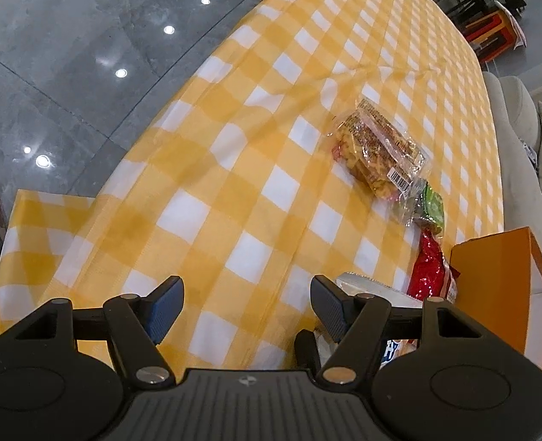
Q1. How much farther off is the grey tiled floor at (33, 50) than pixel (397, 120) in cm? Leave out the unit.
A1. 13

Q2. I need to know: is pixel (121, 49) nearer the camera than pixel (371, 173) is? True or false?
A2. false

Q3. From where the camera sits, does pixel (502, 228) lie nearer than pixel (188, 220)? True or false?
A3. false

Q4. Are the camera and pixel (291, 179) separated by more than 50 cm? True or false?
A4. false

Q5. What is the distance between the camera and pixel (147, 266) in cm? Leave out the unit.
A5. 18

